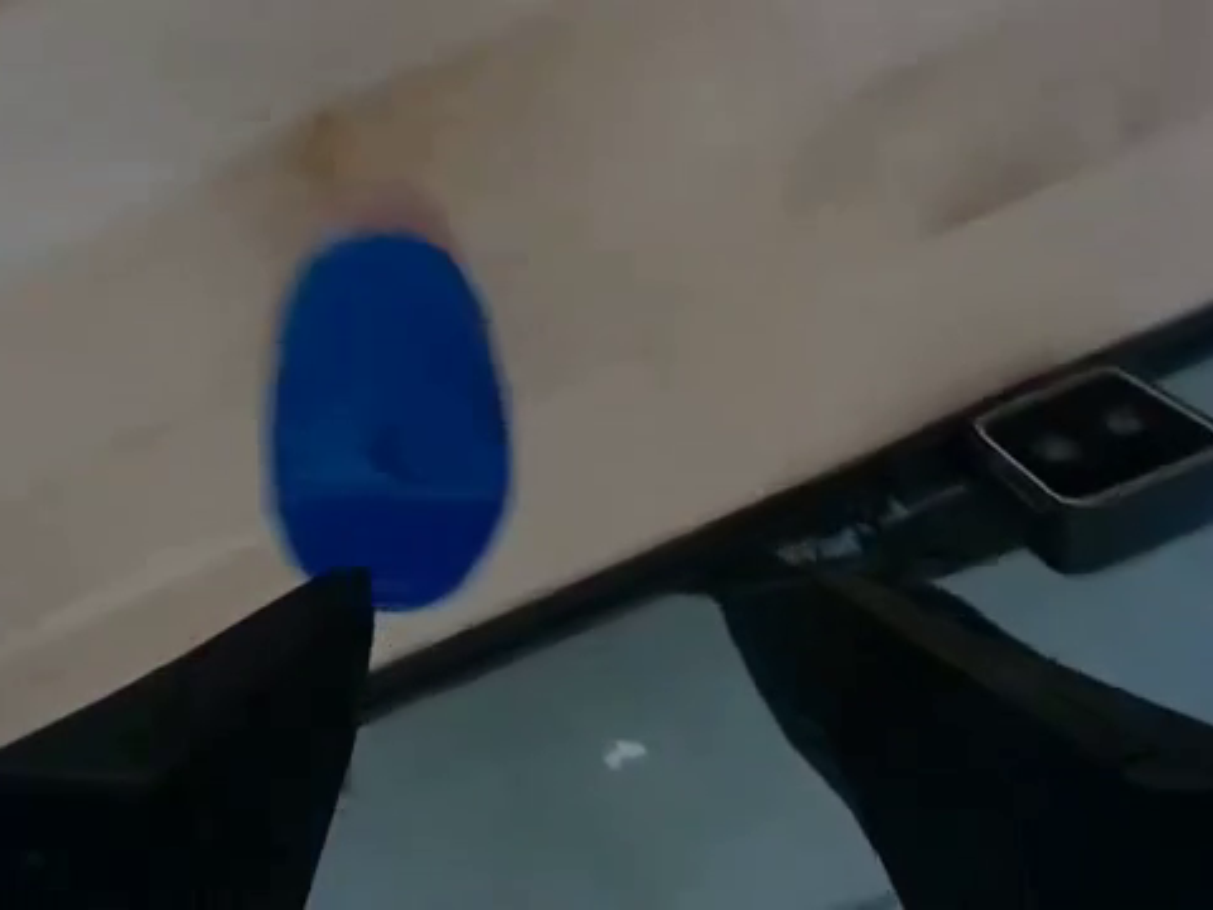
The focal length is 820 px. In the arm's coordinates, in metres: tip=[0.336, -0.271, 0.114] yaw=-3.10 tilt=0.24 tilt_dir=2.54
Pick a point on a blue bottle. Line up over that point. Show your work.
Blue bottle: pixel (390, 418)
Spot straight below the gripper: (468, 318)
Error right in the image ~ -0.024 m
Error up in the image ~ 0.011 m, after correcting for the viewing angle (in raw pixels, the point is below the landing spot)
Image right, in the arm's axes = (cos(yaw), sin(yaw)) = (cos(-3.10), sin(-3.10)) = (-0.999, -0.042)
Image up, in the arm's axes = (-sin(yaw), cos(yaw)) = (0.042, -0.999)
Move = error right * image right + error up * image up = -0.024 * (-0.999, -0.042) + 0.011 * (0.042, -0.999) = (0.024, -0.010) m
Target = tip + move = (0.336, -0.271) + (0.024, -0.010) = (0.360, -0.281) m
Length of the move = sqrt(0.024**2 + (-0.010)**2) = 0.026 m
Lined up already (within 0.02 m)? 0.026 >= 0.02, so no
